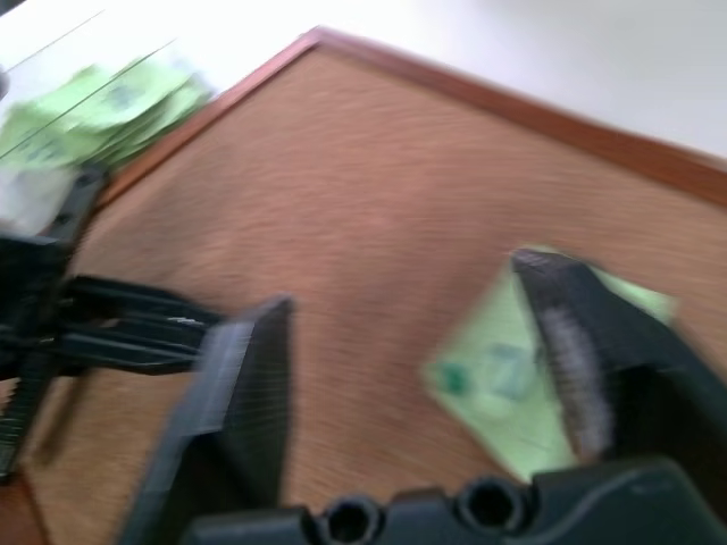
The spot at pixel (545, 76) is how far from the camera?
24.8 centimeters

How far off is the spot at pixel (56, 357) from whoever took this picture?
15.9 centimeters

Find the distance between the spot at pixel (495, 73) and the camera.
25.9 centimeters

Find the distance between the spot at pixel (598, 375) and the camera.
7.0 centimeters

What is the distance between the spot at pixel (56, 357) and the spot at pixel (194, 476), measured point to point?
12.8 centimeters

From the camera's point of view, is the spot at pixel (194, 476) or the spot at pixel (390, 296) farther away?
the spot at pixel (390, 296)

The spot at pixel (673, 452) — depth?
6.5 centimeters

